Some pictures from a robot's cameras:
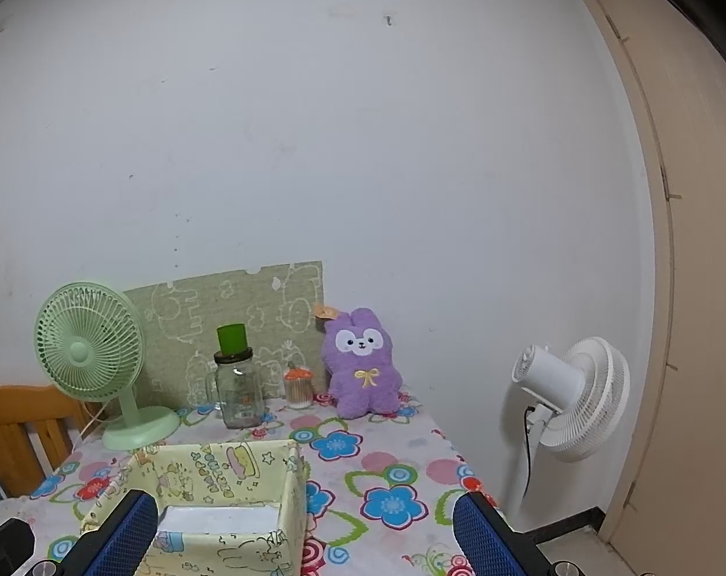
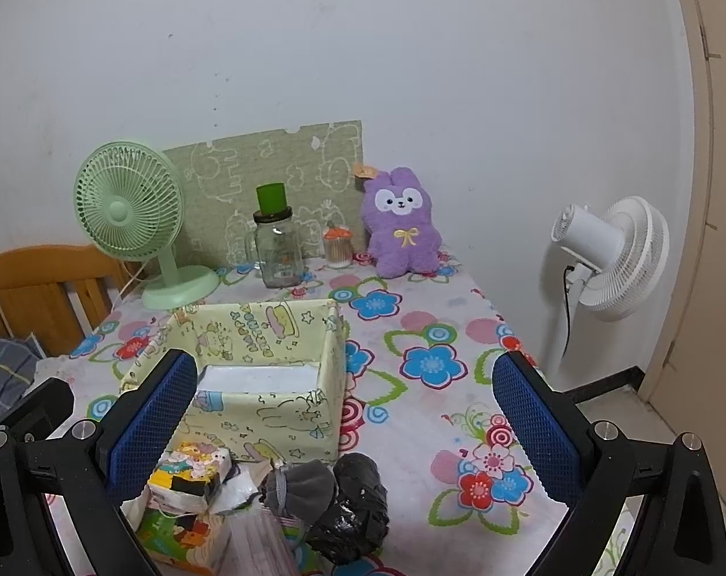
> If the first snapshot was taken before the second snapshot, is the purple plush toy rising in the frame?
yes
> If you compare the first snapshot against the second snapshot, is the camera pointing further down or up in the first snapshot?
up
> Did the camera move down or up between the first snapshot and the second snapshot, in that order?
down
